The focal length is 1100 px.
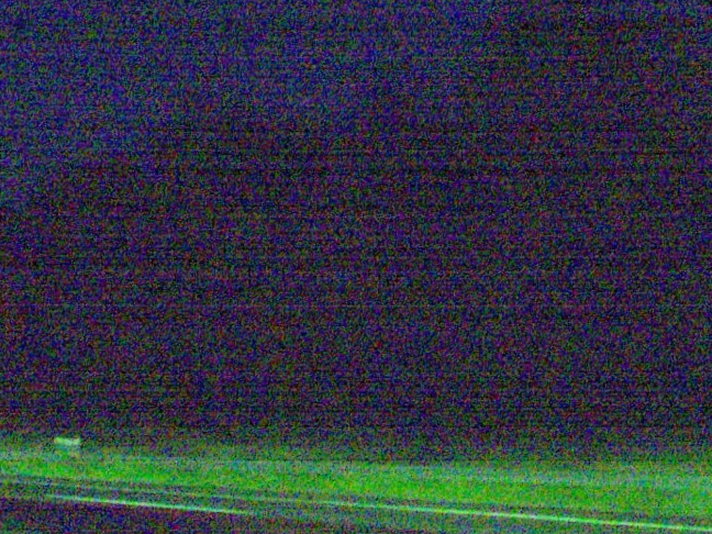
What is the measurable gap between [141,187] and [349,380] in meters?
15.9

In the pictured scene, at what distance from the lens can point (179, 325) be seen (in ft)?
147

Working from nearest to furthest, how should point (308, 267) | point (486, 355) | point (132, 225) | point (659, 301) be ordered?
point (659, 301)
point (486, 355)
point (308, 267)
point (132, 225)

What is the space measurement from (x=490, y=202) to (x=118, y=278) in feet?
57.1

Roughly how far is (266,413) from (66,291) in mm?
17742

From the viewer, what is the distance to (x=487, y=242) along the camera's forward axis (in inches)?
1273

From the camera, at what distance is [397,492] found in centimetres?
2815

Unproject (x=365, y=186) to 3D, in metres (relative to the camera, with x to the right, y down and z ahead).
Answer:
(0.32, -2.63, 38.18)

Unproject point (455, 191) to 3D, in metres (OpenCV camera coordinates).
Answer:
(3.17, -2.30, 35.20)

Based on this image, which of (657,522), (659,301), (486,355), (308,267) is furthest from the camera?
(308,267)

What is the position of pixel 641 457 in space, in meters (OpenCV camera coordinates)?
(7.32, 4.73, 27.56)

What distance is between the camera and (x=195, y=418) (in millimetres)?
41155

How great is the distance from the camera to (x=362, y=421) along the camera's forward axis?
1389 inches

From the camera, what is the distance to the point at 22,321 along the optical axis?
49018 millimetres

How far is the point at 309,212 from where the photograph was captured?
38878mm

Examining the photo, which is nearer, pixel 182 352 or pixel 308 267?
pixel 308 267

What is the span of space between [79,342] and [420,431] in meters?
18.2

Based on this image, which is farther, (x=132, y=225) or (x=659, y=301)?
(x=132, y=225)

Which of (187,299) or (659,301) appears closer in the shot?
(659,301)

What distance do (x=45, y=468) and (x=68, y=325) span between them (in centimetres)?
865

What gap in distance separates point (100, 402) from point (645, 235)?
82.4 feet

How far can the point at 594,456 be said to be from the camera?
28.3 m

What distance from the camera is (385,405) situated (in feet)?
114
